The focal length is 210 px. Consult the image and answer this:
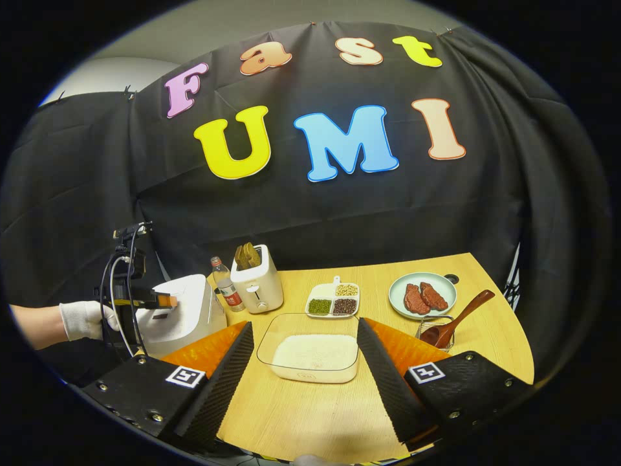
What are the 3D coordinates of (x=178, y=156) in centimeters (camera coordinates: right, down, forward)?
(-57.3, -38.5, 73.0)

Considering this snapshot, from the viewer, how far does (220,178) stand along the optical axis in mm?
760

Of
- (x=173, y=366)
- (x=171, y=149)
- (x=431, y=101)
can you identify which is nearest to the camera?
(x=173, y=366)

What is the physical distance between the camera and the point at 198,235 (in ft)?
2.830

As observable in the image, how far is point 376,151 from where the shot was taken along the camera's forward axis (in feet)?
2.220

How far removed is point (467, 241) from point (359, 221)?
51.0 cm

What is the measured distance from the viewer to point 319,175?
0.732m

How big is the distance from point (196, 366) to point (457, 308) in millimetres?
603

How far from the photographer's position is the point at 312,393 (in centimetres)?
30.3

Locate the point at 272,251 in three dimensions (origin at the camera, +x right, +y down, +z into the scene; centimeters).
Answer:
(-16.0, 8.7, 86.1)

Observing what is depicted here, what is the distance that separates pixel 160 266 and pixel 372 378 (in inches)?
45.50

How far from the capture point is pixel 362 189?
28.86 inches

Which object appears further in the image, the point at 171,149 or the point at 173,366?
the point at 171,149

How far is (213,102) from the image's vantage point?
635 millimetres

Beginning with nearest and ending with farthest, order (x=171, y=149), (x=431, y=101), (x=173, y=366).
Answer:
(x=173, y=366)
(x=431, y=101)
(x=171, y=149)

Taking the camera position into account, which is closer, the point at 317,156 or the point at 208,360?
the point at 208,360

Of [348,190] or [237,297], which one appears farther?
[348,190]

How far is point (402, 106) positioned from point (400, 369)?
0.858 m

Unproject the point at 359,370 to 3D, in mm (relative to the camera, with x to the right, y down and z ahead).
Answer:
(108, 328, 344)

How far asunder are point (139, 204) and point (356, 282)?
1149mm

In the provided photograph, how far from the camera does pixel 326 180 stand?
28.94 inches

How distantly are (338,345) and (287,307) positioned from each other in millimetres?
230

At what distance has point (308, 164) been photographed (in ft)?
2.359
